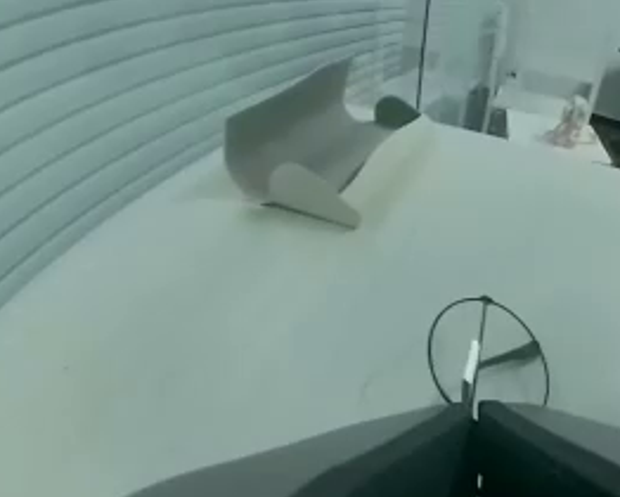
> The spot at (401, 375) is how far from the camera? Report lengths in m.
The camera is 0.144 m from the spot at (401, 375).
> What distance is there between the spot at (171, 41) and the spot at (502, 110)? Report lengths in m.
Best guess: 1.378 m.
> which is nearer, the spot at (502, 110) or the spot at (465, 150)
Looks like the spot at (465, 150).
